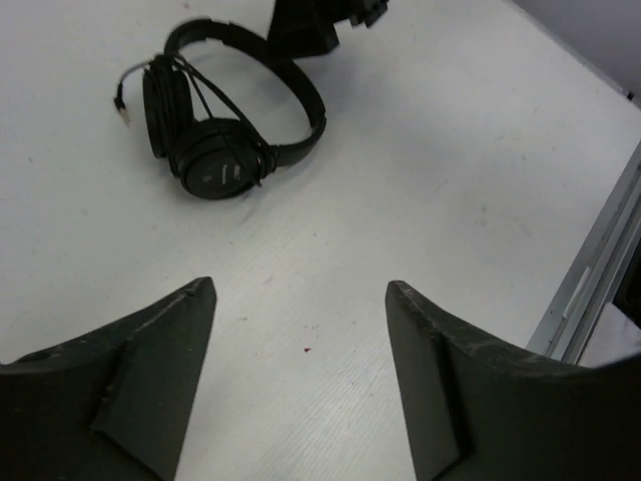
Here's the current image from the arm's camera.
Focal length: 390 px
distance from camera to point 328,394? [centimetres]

around 30.0 centimeters

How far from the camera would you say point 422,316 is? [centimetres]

around 10.4 centimeters

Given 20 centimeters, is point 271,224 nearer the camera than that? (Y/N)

N

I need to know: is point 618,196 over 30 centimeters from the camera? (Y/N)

Y

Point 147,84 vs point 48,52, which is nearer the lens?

point 147,84

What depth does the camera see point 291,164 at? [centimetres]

around 36.8 centimeters

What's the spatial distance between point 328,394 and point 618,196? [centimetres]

around 42.8 centimeters

